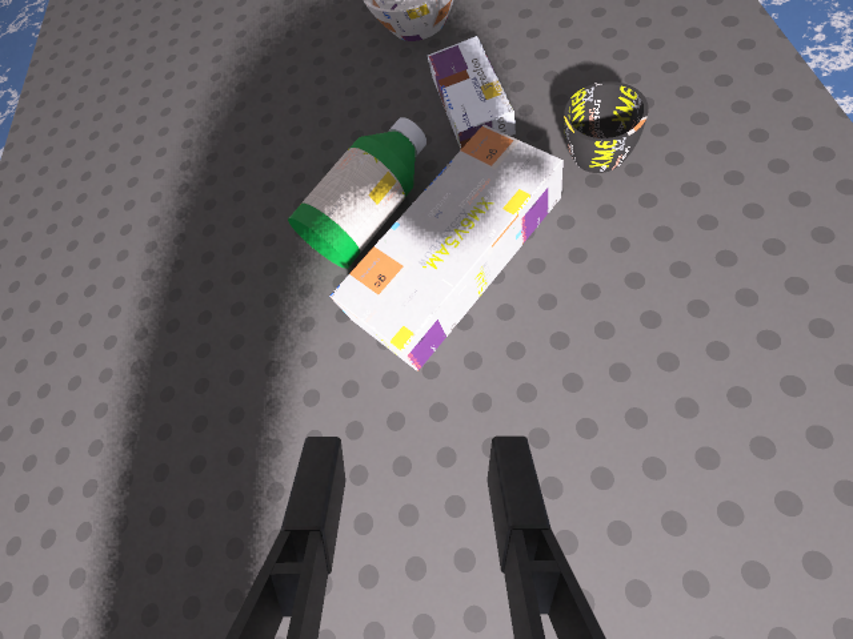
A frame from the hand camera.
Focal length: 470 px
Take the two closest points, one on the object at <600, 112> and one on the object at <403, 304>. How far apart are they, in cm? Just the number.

2

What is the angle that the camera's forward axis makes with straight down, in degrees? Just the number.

27

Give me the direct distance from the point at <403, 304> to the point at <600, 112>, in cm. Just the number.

22

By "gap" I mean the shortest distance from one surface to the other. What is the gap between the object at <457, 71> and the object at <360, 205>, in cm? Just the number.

3

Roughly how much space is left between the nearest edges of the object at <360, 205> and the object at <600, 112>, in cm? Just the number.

11

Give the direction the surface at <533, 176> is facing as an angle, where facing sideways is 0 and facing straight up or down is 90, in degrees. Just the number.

90

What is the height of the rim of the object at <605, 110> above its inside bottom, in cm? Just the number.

4

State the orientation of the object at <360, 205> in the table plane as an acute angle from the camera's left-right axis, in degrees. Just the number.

53

